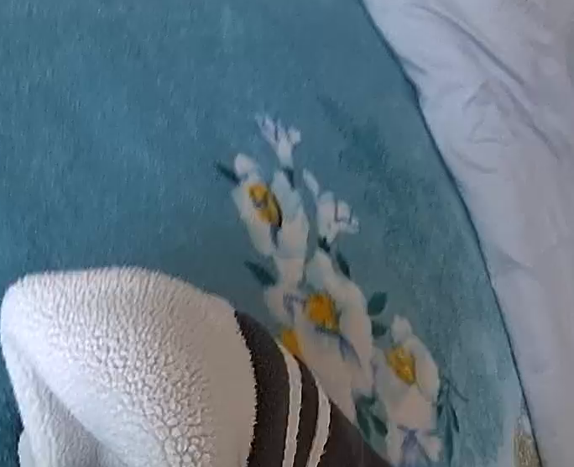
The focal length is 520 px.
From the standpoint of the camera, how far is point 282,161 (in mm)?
305

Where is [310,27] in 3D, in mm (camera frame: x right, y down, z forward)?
(24, -159, 379)

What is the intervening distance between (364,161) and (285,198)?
3.59 inches

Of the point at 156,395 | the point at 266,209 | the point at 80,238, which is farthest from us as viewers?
the point at 266,209

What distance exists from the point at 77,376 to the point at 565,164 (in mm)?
614

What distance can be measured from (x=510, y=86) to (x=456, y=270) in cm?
20.0

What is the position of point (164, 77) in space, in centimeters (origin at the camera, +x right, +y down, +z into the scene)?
(-6.3, -8.7, 27.0)

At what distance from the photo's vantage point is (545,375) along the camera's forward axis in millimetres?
439

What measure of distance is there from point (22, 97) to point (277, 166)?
0.480ft

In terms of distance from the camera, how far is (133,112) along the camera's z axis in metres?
0.249

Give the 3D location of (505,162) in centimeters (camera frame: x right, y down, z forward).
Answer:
(20.3, -7.2, 44.8)

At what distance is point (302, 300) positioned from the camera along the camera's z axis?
280mm

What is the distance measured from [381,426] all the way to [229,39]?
0.256 m

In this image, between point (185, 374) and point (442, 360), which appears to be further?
point (442, 360)

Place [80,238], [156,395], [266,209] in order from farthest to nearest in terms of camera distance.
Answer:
1. [266,209]
2. [80,238]
3. [156,395]

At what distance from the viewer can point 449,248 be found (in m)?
0.411

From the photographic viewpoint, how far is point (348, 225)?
0.327 m

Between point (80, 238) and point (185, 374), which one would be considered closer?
point (185, 374)

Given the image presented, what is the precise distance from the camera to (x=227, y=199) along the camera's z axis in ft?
0.885

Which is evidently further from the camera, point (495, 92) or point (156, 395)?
point (495, 92)

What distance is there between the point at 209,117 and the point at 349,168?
108 mm

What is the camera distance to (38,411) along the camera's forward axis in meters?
0.126

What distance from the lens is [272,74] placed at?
32.7cm
